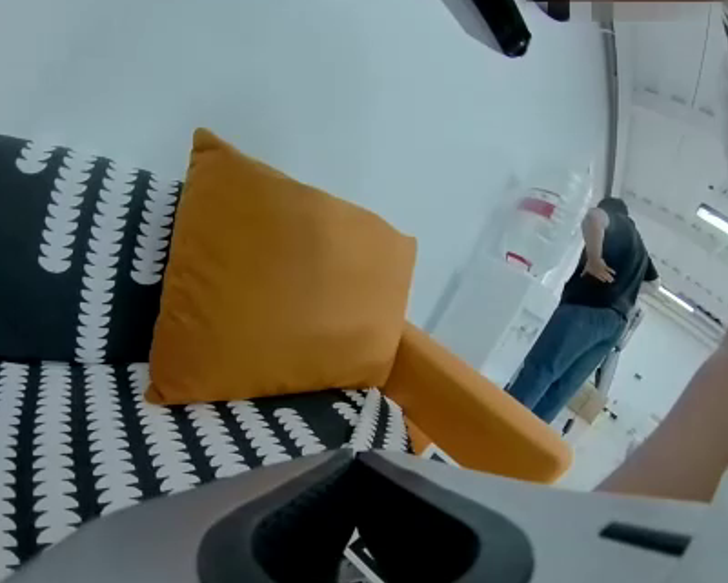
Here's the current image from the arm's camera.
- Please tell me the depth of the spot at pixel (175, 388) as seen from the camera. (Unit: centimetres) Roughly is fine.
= 37
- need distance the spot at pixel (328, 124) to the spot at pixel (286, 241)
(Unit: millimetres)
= 366
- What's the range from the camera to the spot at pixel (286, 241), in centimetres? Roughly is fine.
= 41
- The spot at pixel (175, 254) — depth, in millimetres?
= 346
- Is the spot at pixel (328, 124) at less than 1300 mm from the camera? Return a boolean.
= True
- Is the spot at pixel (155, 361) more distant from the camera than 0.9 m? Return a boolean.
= False
